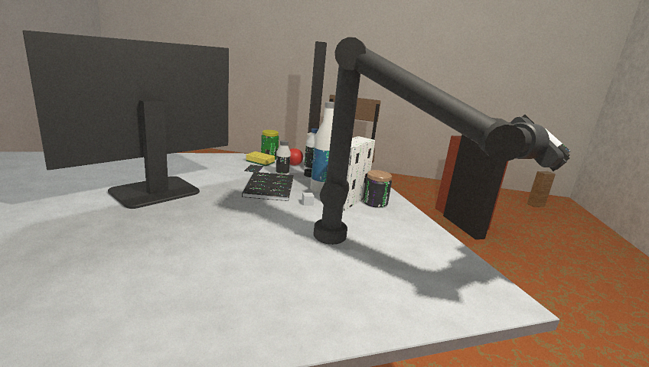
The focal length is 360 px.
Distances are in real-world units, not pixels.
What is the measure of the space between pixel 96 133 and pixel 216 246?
17.48 inches

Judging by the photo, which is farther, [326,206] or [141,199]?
[141,199]

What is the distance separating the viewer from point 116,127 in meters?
0.97

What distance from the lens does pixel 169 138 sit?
42.81 inches

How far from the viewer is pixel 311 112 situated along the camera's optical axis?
8.771 ft

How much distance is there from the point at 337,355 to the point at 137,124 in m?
0.82

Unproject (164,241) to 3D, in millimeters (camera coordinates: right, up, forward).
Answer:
(-377, -136, 852)

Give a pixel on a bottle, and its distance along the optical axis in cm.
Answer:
[322, 149], 118.7 cm

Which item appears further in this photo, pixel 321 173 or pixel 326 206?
pixel 321 173

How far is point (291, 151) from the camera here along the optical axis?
1.47 m

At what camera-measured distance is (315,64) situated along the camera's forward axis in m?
2.56

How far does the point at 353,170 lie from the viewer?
3.597 ft

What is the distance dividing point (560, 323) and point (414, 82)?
1.78 metres

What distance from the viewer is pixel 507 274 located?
2.25m

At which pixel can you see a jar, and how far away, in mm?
[377, 188], 1137 mm

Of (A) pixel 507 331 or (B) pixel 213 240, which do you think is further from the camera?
(B) pixel 213 240

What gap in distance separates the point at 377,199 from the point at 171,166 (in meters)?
0.77

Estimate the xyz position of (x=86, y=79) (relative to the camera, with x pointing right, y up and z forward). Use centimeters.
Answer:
(-58.1, 25.5, 88.7)

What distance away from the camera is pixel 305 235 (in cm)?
94.7
